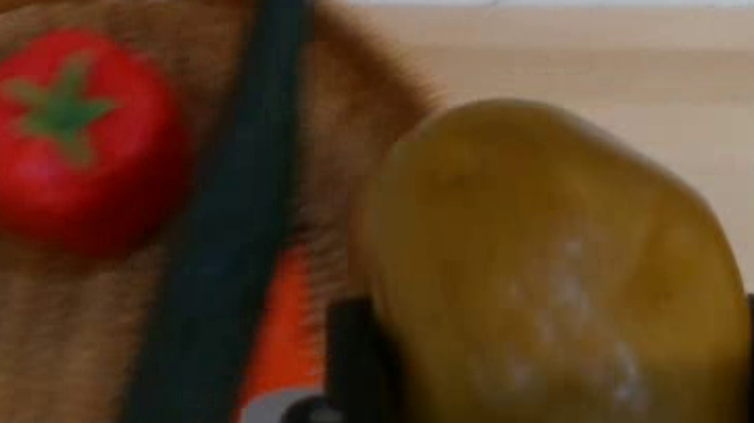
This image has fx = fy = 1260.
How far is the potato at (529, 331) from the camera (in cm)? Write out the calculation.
True size ≈ 4.5 cm
Endpoints: (395, 341), (748, 317)
Size in the image = √((748 − 395)² + (341 − 317)²) = 354 px
Distance = focal length × true size ÷ size in the image = 1260 × 4.5 ÷ 354 = 16.0 cm
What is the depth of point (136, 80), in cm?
42.1
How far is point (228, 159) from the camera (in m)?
0.38
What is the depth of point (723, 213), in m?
0.45
